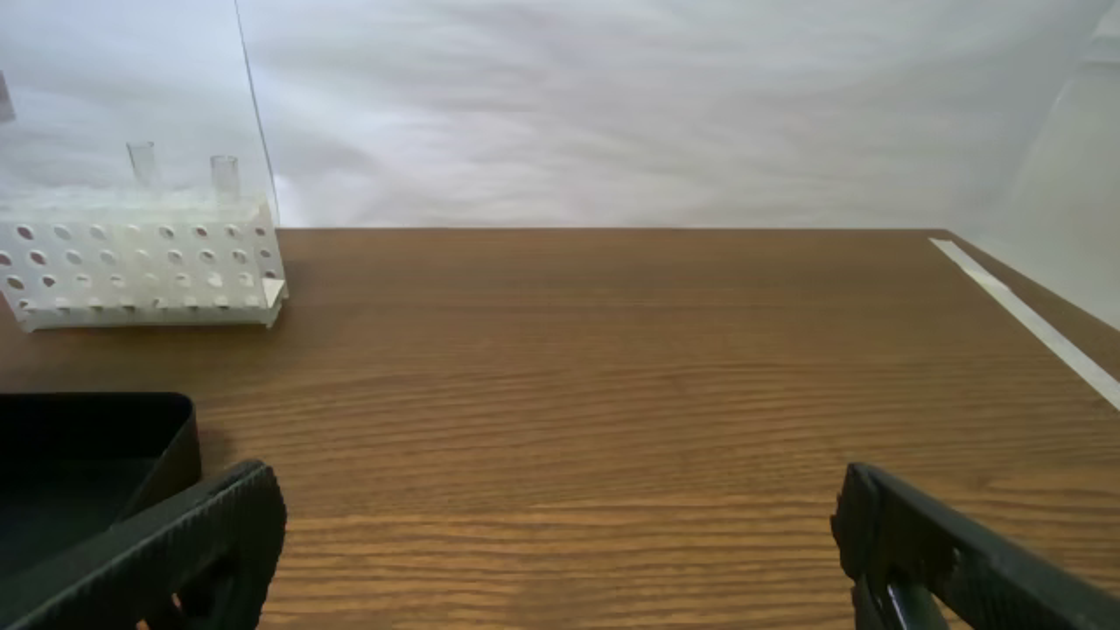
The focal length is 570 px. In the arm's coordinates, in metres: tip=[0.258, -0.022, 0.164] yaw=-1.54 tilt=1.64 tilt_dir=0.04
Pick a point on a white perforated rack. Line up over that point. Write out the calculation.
White perforated rack: pixel (140, 272)
Spot straight below the gripper: below the image
Offset right in the image ≈ -0.321 m
Offset up in the image ≈ 0.284 m
Image right, in the arm's axes = (cos(yaw), sin(yaw)) = (cos(-1.54), sin(-1.54)) = (0.031, -1.000)
Image up, in the arm's axes = (-sin(yaw), cos(yaw)) = (1.000, 0.031)
Move = offset right * image right + offset up * image up = -0.321 * (0.031, -1.000) + 0.284 * (1.000, 0.031) = (0.274, 0.330) m
Goal = tip + move = (0.258, -0.022) + (0.274, 0.330) = (0.532, 0.308) m
Distance to move = sqrt(0.274^2 + 0.330^2) = 0.429 m
Lined up already (within 0.02 m)? 0.429 >= 0.02, so no
